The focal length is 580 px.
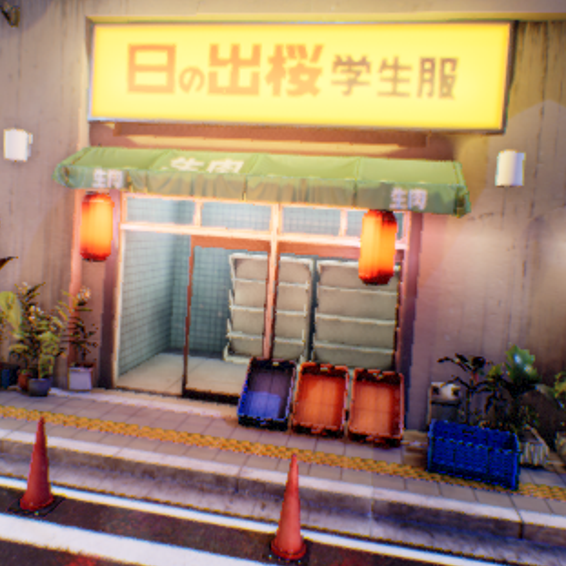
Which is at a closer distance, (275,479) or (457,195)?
(275,479)

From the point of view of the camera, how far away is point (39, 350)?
8.49 metres

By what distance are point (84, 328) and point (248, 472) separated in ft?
12.2

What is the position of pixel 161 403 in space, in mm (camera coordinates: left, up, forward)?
(1735, -1678, 8237)

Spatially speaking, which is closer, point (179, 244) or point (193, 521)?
point (193, 521)

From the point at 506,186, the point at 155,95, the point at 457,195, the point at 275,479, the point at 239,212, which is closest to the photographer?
the point at 275,479

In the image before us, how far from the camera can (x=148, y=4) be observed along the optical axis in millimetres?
7764

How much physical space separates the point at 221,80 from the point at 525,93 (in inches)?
155

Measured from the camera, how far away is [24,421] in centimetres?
711

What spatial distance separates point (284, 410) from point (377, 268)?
87.2 inches

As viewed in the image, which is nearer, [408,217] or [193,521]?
[193,521]

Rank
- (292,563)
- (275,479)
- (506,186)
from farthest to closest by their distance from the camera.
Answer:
(506,186) → (275,479) → (292,563)

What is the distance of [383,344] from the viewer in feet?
35.8

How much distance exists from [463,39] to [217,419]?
582 centimetres

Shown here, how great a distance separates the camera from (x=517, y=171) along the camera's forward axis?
7.14 metres

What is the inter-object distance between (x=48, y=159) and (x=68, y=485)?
4598 millimetres

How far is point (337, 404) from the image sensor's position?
7.79m

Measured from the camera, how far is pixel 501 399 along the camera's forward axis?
24.3 ft

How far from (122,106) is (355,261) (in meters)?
5.13

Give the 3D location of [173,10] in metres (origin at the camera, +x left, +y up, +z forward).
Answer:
(1.51, 3.76, 7.71)

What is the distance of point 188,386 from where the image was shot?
9.13 m

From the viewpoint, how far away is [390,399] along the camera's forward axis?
782 centimetres

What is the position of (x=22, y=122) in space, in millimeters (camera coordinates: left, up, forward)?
(3825, 2356, 8208)
